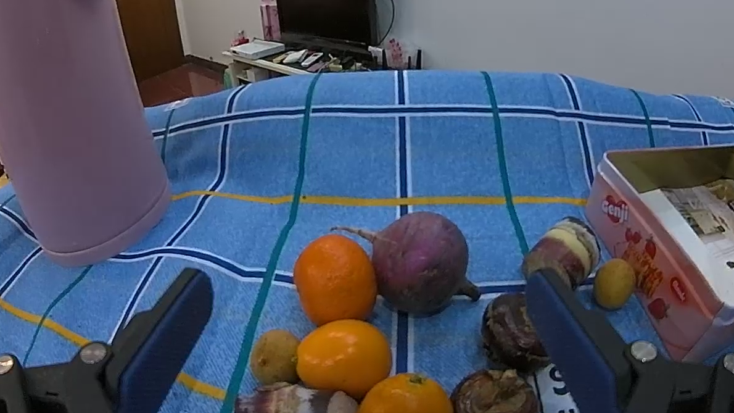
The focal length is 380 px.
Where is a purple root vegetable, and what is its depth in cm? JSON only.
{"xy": [420, 253], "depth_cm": 16.8}
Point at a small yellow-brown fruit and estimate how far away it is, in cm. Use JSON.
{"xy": [616, 278], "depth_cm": 16.7}
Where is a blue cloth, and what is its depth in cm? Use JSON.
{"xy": [369, 150], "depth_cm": 29.4}
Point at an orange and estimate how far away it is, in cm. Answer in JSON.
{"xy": [345, 356], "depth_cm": 13.3}
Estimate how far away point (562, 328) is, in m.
0.080
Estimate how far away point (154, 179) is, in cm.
26.9
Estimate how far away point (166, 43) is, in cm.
375.1
